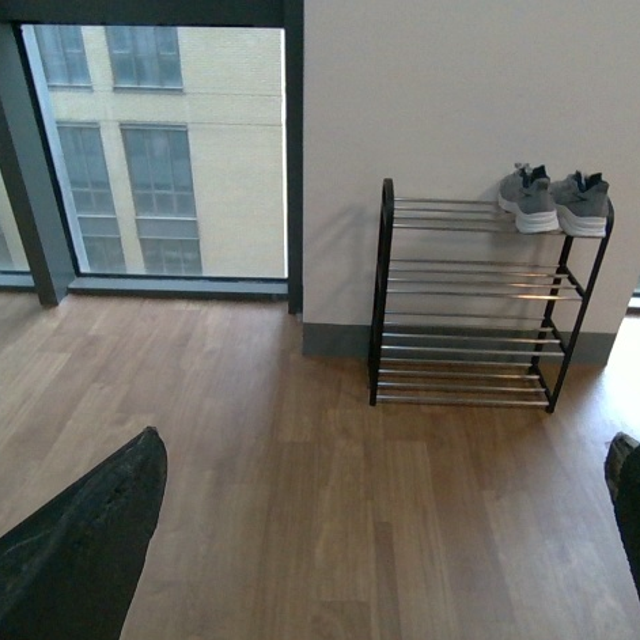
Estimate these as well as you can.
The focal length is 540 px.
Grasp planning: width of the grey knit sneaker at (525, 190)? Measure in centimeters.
11.1 cm
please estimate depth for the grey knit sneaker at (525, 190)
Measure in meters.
1.092 m
